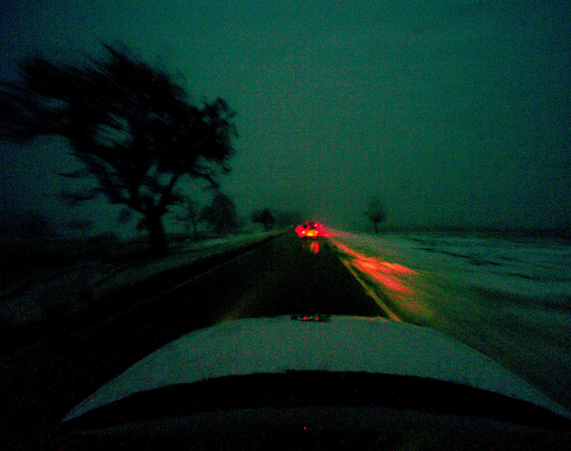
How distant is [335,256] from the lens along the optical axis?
429 inches

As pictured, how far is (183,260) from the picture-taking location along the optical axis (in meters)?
10.2

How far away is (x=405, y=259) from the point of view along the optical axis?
374 inches

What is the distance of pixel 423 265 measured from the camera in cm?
824

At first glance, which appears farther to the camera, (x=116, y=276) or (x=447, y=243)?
(x=447, y=243)

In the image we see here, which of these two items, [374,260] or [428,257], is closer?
[374,260]

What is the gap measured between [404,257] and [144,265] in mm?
10408

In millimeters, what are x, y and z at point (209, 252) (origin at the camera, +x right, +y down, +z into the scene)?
(-3611, 1291, 12602)

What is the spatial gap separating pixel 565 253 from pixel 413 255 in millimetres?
9248

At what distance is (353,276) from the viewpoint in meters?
6.88

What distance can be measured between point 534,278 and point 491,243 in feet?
53.6

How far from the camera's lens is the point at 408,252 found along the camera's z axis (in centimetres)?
1294

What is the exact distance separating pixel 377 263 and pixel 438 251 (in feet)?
25.0

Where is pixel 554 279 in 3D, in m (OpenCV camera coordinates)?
(6.85, 1.36, 5.68)

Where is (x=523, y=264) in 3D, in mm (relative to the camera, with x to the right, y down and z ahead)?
(9127, 1467, 8657)

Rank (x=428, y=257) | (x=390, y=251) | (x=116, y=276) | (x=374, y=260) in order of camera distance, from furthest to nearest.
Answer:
(x=390, y=251)
(x=428, y=257)
(x=374, y=260)
(x=116, y=276)

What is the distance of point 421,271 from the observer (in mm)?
7027

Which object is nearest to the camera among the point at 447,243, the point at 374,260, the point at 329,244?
the point at 374,260

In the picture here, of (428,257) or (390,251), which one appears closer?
(428,257)

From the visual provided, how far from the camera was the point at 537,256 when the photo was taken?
1126cm

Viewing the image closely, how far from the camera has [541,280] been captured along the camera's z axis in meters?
5.69

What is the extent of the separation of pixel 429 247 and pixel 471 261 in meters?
7.04

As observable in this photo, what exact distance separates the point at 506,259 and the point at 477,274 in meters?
5.90
